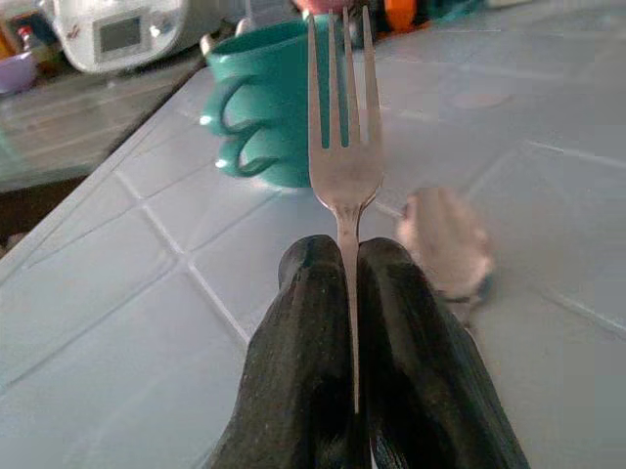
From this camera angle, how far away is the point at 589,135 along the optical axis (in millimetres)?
228

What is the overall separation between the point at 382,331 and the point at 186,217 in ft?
0.706

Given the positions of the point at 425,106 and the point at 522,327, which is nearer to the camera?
the point at 522,327

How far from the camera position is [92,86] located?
73.9 centimetres

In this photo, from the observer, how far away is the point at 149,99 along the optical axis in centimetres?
55.0

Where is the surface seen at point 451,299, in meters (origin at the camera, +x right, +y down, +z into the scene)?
(0.052, 0.026, 0.149)

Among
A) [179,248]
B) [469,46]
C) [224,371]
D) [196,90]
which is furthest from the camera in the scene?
[196,90]

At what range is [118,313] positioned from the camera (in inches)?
7.70

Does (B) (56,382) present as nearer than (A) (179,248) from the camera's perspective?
Yes

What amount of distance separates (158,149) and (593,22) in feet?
1.447

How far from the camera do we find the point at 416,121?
0.297m

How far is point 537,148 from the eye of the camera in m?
0.230

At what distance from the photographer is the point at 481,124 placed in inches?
10.61

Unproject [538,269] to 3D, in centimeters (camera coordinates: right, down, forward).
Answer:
(9.0, 1.6, 15.8)

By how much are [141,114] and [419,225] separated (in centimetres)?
43.8

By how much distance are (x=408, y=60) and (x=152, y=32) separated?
0.509 meters

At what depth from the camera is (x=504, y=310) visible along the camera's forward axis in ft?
0.477

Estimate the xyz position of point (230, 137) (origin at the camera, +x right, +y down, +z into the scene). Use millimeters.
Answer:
(-44, -49, 209)

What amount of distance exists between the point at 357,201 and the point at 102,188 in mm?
298

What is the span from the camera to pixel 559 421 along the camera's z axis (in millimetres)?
113

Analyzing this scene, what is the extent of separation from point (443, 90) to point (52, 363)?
1.080 feet

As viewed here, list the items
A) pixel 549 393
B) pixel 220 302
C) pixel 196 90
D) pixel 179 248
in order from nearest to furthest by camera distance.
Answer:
pixel 549 393, pixel 220 302, pixel 179 248, pixel 196 90

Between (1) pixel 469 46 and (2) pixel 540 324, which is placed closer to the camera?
(2) pixel 540 324
